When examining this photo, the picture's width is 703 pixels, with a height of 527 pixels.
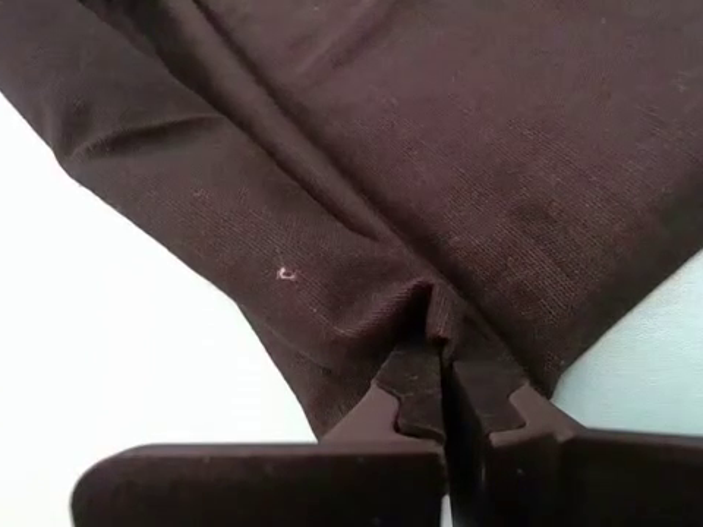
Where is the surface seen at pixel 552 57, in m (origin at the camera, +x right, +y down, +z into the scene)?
(0.056, -0.057, 0.127)

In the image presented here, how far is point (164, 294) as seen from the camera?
0.16 m

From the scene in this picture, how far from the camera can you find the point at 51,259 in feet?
0.63

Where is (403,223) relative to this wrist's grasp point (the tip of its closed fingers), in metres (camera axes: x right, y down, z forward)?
(-0.003, -0.030, 0.025)

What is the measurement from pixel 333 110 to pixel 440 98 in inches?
1.37

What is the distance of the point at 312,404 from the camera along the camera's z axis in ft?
0.41

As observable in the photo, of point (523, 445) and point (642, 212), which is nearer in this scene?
point (523, 445)

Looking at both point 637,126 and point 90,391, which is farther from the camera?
point 90,391

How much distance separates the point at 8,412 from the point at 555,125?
21.6 centimetres

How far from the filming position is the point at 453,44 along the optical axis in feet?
0.47

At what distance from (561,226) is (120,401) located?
0.14 metres

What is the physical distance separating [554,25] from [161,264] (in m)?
0.14

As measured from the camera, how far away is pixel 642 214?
110mm

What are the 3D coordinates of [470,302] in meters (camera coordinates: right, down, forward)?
(0.031, 0.010, 0.120)

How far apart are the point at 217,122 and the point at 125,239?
55mm

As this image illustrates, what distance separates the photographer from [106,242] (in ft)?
0.59

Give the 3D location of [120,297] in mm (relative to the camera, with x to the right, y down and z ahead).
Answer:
(-79, 12, 169)

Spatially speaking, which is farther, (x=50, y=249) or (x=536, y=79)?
(x=50, y=249)

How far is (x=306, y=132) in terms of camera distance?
15.5 cm

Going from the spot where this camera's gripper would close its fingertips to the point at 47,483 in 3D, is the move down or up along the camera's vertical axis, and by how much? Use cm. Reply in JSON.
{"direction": "down", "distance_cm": 5.6}

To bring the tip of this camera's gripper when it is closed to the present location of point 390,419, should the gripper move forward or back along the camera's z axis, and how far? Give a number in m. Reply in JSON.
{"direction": "back", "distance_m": 0.045}

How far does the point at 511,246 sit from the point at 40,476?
0.578 feet

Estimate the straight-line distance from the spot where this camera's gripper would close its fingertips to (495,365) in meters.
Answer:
0.03

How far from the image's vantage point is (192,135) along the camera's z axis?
15.8 cm

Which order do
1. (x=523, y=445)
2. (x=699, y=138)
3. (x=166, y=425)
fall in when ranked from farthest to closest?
1. (x=166, y=425)
2. (x=699, y=138)
3. (x=523, y=445)

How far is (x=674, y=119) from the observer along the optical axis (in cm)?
11.0

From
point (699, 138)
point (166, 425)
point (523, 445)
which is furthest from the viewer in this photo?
point (166, 425)
